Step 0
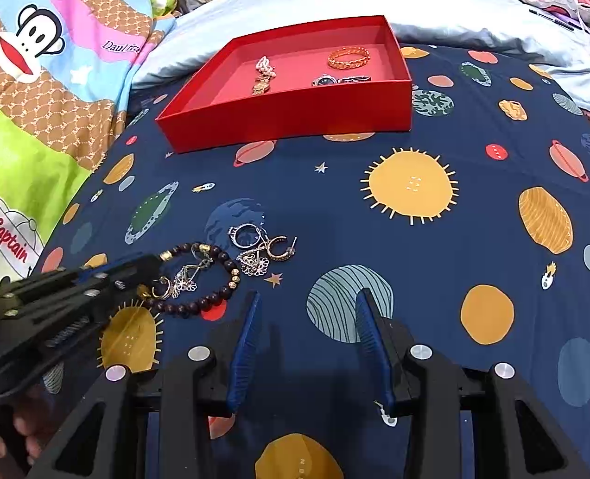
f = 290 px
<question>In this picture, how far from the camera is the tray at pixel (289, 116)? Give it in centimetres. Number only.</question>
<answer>22.9</answer>
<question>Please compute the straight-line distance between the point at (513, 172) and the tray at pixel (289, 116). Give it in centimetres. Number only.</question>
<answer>19.2</answer>
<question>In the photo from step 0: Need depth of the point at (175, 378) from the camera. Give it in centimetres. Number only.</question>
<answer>6.8</answer>
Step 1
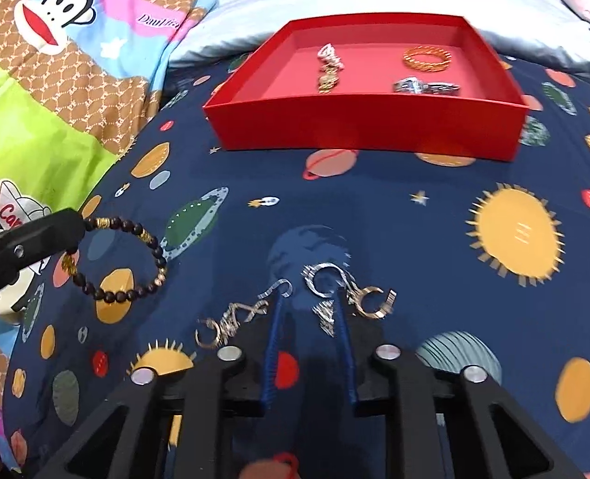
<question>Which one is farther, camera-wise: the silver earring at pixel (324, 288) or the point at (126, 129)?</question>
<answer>point at (126, 129)</answer>
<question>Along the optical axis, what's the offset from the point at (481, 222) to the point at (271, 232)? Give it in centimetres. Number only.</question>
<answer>3.8</answer>
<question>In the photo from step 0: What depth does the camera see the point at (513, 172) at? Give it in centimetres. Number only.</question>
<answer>17.3</answer>
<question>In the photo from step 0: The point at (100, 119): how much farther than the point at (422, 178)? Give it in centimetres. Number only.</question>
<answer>22.1</answer>
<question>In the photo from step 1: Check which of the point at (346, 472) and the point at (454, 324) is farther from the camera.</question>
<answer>point at (454, 324)</answer>
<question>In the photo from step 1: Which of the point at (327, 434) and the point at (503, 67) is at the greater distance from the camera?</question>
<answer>point at (503, 67)</answer>
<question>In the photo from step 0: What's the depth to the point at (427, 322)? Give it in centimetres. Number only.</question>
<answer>14.0</answer>
